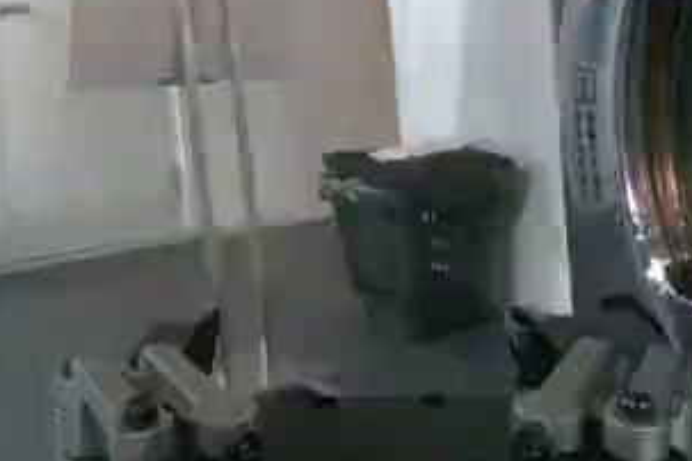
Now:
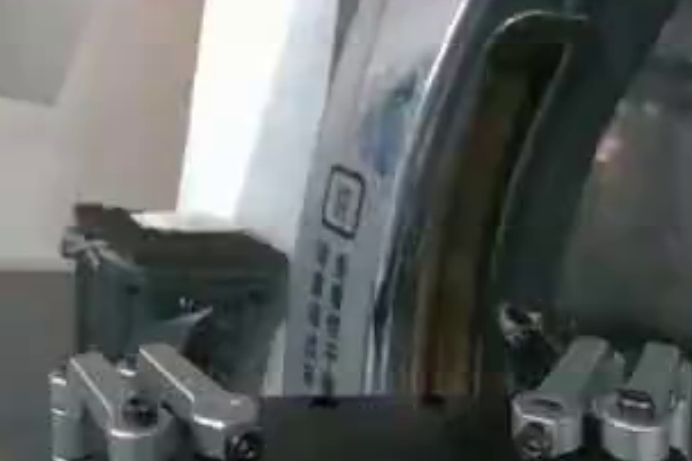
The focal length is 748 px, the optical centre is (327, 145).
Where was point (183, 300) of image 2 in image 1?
[426, 215]
